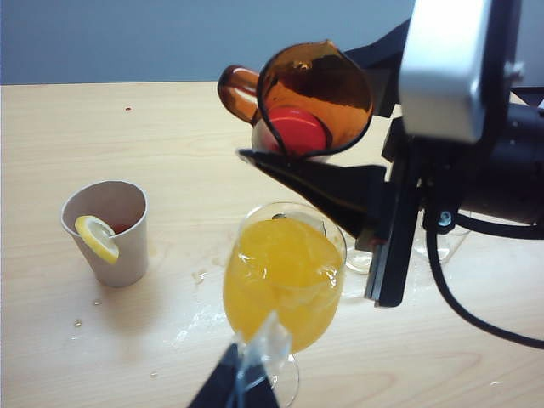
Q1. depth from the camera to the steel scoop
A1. I can't answer that: there isn't a steel scoop in the photo.

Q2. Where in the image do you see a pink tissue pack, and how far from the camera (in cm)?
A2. I can't spot any pink tissue pack.

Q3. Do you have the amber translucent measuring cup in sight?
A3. Yes.

